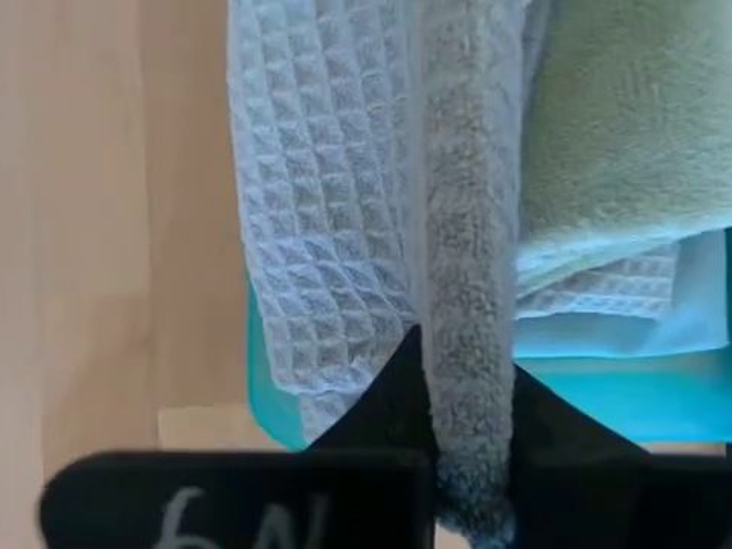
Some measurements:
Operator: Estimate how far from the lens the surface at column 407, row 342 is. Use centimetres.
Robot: 10.1 cm.
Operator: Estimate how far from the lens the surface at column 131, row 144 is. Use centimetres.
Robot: 20.1 cm.
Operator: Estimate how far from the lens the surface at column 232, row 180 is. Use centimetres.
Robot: 20.3 cm.
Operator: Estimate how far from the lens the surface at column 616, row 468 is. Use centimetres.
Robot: 3.7 cm.
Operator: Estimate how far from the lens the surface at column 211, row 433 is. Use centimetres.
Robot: 20.7 cm.
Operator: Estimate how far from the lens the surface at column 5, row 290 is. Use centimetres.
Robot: 20.3 cm.
